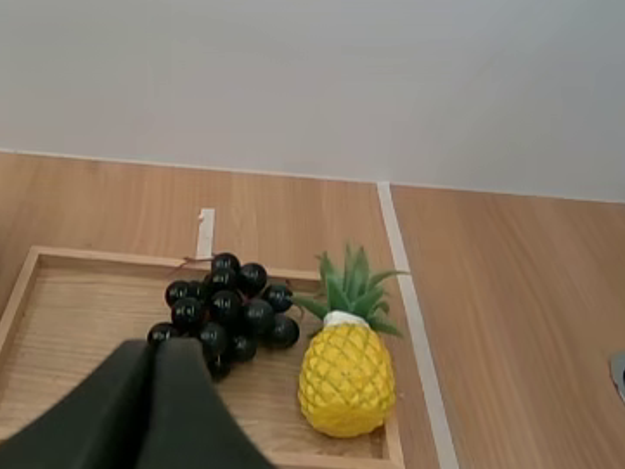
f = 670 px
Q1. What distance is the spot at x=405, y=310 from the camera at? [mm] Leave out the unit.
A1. 533

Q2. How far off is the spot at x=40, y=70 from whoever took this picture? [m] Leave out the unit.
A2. 0.547

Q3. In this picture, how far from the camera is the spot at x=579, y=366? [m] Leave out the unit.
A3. 0.519

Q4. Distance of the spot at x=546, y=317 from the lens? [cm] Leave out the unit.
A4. 55.2

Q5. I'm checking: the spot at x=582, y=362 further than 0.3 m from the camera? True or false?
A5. true

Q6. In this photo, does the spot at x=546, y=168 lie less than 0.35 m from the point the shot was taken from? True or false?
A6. false

